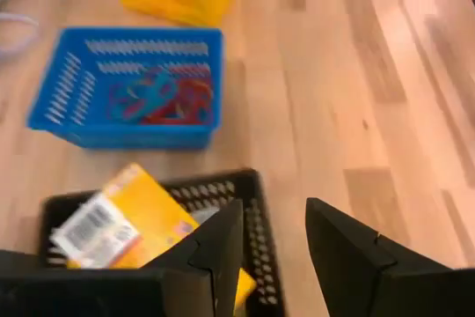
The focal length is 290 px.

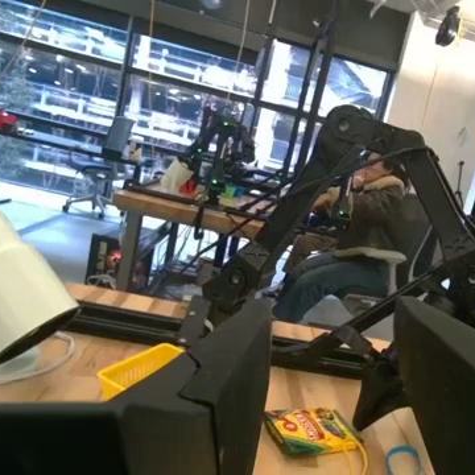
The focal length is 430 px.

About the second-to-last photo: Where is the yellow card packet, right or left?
left
